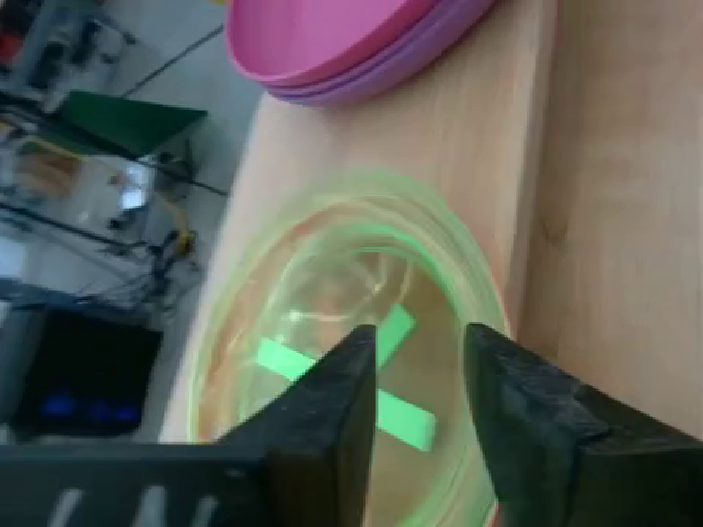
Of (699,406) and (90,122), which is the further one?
(90,122)

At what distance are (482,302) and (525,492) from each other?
8.7cm

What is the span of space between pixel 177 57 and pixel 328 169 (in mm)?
3963

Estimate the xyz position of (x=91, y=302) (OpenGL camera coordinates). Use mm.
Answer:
(-1172, -176, -2202)

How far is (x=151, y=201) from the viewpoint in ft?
8.683

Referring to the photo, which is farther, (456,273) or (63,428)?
(63,428)

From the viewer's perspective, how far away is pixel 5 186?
8.294ft

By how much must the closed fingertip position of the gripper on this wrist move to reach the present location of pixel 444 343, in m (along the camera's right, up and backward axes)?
(0.016, -0.007, -0.054)

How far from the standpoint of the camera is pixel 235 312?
0.764 ft

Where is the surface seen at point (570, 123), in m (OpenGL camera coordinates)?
(0.096, 0.061, -0.202)

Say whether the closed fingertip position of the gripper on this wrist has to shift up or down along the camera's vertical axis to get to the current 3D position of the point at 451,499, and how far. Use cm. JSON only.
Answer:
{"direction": "down", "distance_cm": 5.0}

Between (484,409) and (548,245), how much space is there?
4.76 inches

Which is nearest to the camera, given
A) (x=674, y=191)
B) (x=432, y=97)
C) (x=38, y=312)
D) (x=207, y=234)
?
(x=674, y=191)

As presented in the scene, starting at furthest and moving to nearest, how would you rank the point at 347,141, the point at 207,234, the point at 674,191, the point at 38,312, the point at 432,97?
the point at 207,234 > the point at 38,312 > the point at 347,141 > the point at 432,97 > the point at 674,191

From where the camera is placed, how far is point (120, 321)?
217.9 cm

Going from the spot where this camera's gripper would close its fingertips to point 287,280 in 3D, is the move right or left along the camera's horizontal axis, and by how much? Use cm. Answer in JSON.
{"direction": "left", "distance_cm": 4.5}

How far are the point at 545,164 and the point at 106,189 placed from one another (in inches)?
119.81

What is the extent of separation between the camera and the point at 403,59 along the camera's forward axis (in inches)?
7.96

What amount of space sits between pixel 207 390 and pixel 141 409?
224.9 cm

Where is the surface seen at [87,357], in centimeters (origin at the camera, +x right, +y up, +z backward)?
(-111.7, -40.1, -206.0)

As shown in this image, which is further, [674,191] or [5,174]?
[5,174]

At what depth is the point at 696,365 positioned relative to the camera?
0.143 m

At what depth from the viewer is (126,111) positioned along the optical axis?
2.606 m

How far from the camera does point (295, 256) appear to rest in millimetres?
221

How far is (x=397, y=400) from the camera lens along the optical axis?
0.161 meters

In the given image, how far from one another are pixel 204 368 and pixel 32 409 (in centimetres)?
212.9

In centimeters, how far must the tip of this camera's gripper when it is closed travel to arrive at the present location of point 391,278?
7.8
